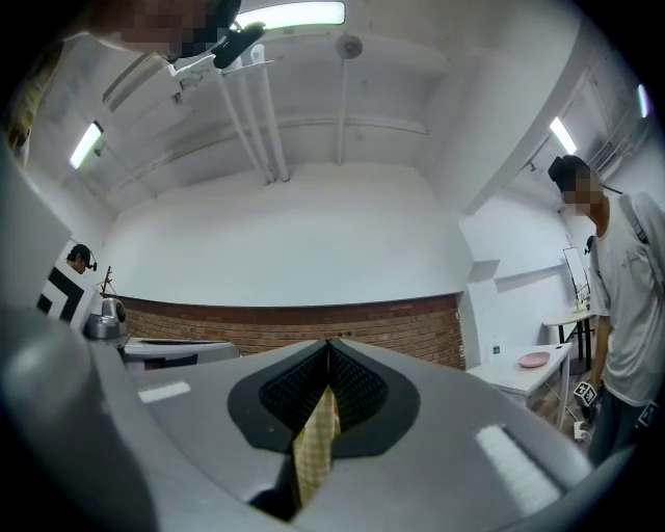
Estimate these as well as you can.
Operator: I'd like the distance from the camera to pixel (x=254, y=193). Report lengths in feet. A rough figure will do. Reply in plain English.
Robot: That's 5 feet.
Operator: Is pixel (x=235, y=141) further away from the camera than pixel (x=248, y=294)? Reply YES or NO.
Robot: YES
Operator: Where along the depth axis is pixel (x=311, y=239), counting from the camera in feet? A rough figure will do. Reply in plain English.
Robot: About 4 feet from the camera.
